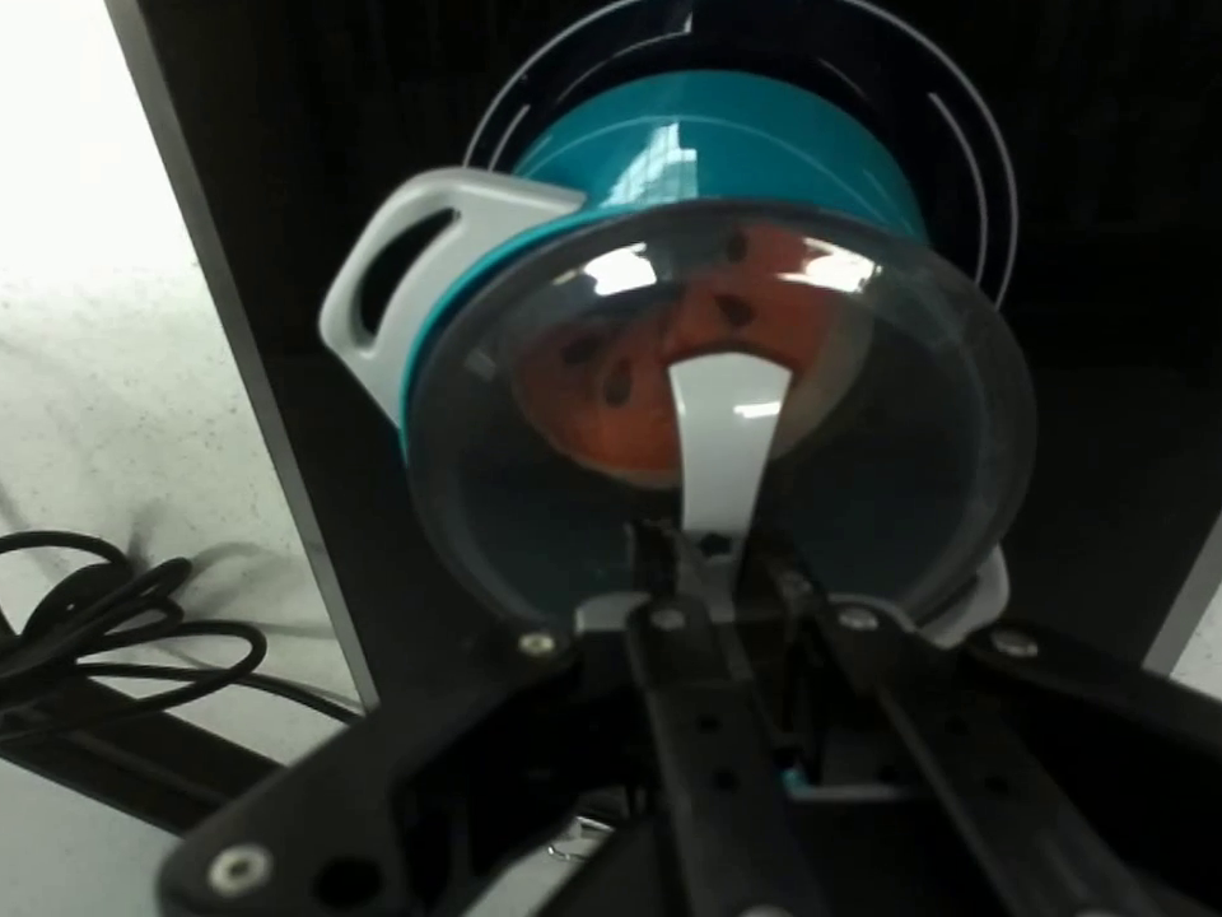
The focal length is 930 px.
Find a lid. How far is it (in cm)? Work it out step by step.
Position in the image: (728, 367)
Edge pixels: (407, 415), (1031, 406)
Size in the image = √((1031 - 407)² + (415 - 406)²) = 624 px
Physical size ≈ 10.8 cm
Depth = focal length · physical size / size in the image = 930 · 10.8 / 624 = 16.1 cm
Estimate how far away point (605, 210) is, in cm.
14.6
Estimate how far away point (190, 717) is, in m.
0.472
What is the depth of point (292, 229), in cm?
26.6
